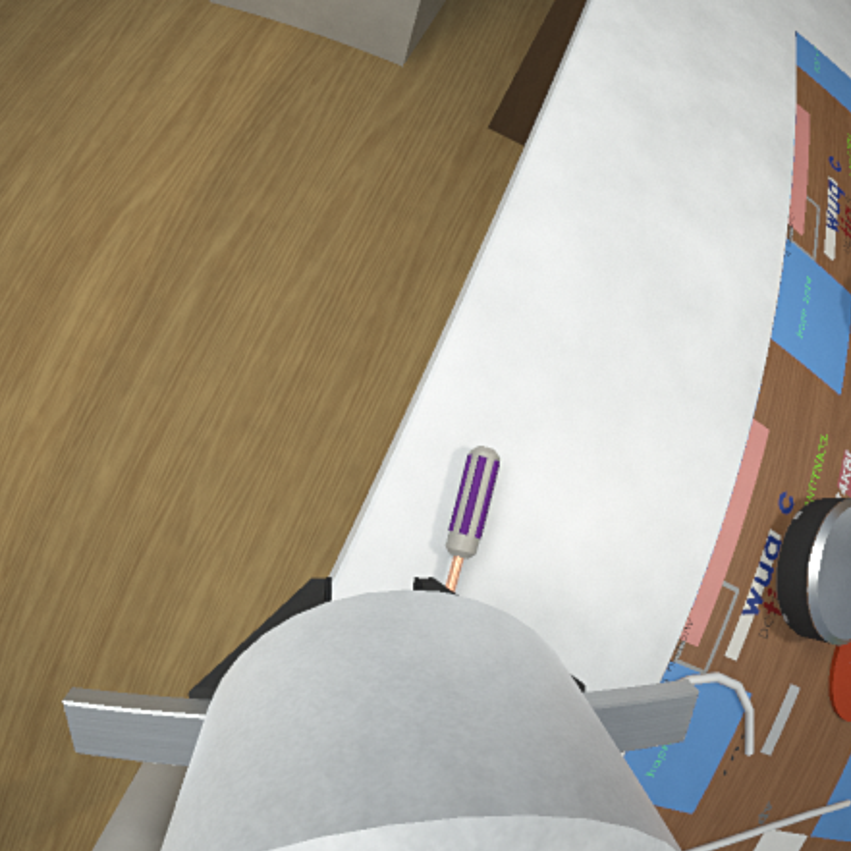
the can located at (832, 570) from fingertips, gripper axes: 25.7cm to the right, then 3.5cm down, then 6.4cm forward.
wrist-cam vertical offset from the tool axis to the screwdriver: 0.1cm up.
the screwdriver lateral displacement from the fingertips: 4.7cm to the right.
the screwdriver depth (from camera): 25.3cm.
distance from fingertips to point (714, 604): 22.1cm.
